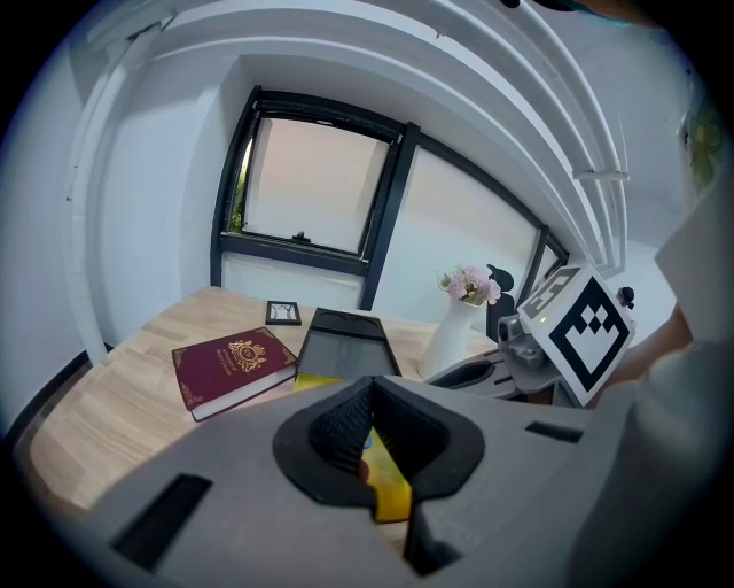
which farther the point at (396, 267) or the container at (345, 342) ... point at (396, 267)
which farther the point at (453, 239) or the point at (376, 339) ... point at (453, 239)
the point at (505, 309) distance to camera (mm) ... 973
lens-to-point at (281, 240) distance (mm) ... 976
